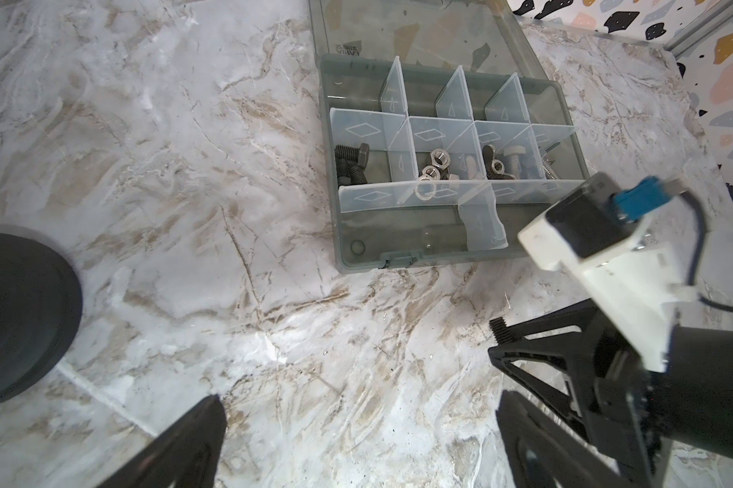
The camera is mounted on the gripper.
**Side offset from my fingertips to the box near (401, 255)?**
Right: 3 centimetres.

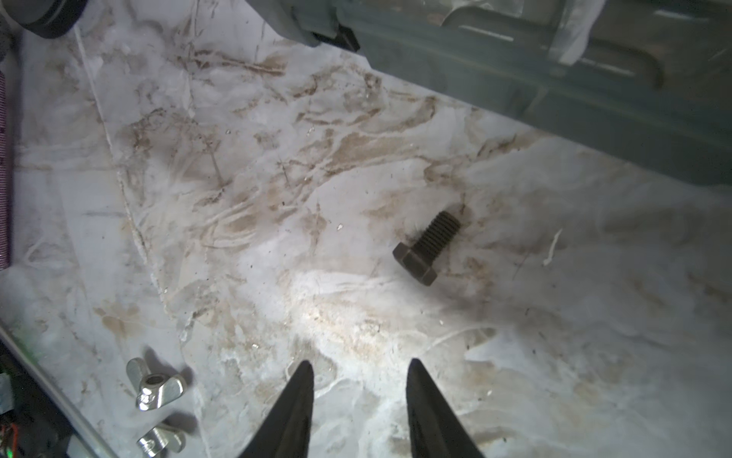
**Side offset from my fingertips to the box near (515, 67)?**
Right: 5 centimetres.

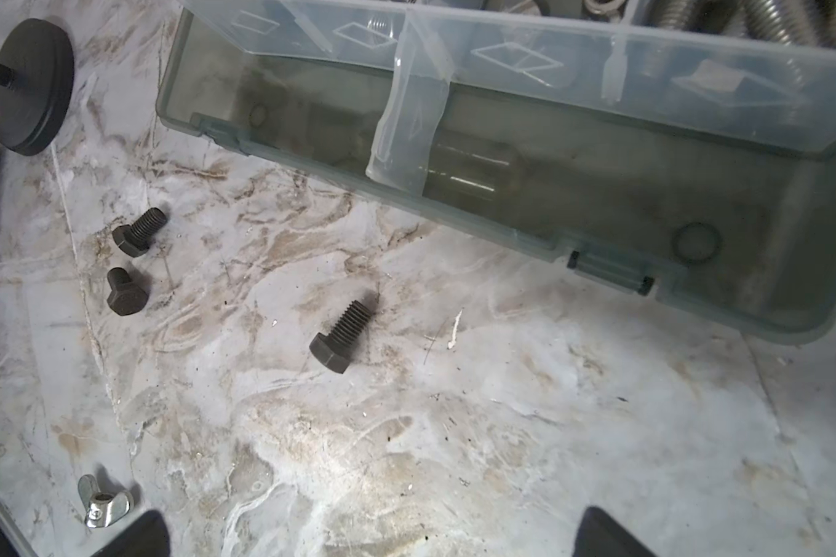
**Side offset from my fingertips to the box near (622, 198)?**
Right: 10 centimetres.

